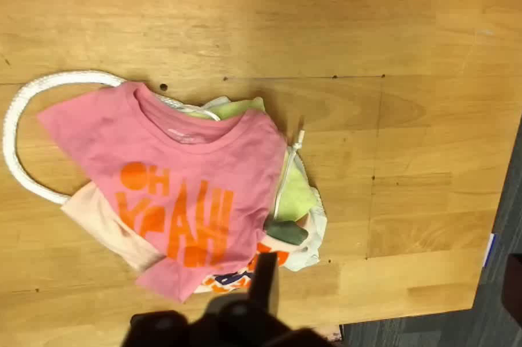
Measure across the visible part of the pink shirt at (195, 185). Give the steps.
Physical span ≈ 27.1 cm
Endpoints: (133, 82), (244, 266)
Apparent span = √((244 - 133)² + (266 - 82)²) = 215 px
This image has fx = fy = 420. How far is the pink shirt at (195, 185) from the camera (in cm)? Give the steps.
Depth = focal length · physical span / apparent span = 420 · 27.1 / 215 = 52.9 cm
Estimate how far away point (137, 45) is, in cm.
51.0
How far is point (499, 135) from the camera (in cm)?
65.6
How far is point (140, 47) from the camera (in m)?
0.511
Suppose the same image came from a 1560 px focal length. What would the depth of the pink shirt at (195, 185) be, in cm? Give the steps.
Depth = focal length · physical span / apparent span = 1560 · 27.1 / 215 = 196.6 cm
